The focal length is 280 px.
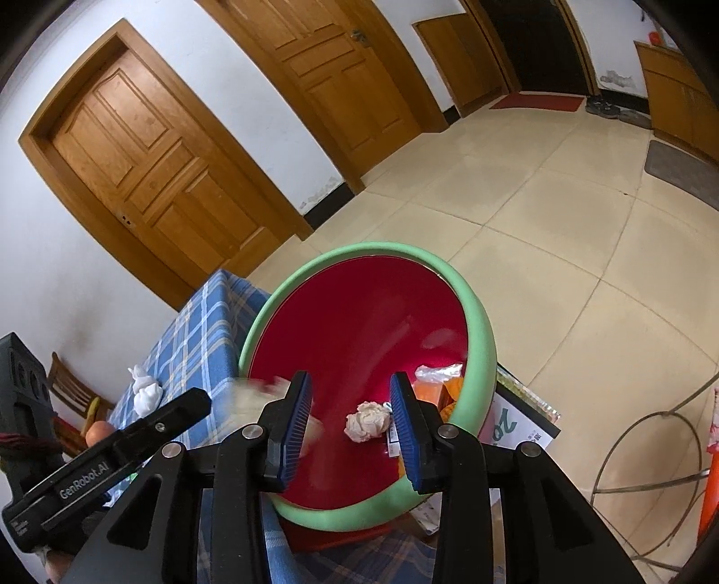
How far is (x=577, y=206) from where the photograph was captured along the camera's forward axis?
0.724 metres

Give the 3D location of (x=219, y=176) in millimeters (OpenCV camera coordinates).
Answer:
(-821, -805, 1432)

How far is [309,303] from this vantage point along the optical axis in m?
0.301

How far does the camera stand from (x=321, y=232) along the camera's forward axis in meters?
1.613

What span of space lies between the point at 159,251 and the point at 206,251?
13.17 inches

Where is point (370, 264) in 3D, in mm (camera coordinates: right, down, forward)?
(17, -41, 264)

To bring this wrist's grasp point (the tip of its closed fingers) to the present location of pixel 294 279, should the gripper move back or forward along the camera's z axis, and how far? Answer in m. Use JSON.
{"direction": "forward", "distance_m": 0.156}

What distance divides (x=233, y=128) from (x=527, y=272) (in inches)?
59.69

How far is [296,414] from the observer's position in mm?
90

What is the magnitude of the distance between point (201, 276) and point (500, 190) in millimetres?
1831

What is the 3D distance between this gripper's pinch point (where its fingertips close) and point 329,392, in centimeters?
24.6

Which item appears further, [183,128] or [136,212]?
[136,212]

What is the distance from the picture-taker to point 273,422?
8.5 centimetres

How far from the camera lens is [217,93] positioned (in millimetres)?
1010

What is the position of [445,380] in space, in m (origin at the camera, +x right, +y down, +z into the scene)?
(0.124, 0.099, 0.353)

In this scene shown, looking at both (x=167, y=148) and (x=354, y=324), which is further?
(x=167, y=148)

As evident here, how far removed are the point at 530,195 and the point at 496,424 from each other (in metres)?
0.992

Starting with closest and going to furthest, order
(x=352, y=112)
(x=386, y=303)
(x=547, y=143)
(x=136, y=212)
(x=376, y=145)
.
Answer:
(x=386, y=303), (x=547, y=143), (x=136, y=212), (x=352, y=112), (x=376, y=145)

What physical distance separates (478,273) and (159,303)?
1.693m

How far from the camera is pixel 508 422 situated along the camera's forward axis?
0.990ft

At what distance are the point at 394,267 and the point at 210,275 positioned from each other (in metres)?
1.789

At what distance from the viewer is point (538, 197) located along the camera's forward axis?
2.809 feet

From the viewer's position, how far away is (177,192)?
1.356m

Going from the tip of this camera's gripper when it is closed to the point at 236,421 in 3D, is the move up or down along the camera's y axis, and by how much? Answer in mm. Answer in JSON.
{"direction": "down", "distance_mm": 55}

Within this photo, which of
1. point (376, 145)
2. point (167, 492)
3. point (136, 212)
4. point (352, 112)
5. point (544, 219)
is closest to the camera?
point (167, 492)

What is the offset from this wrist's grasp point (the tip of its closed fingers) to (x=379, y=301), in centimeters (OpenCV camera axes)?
(2.7, -4.3, 17.3)

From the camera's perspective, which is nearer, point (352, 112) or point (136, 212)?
point (136, 212)
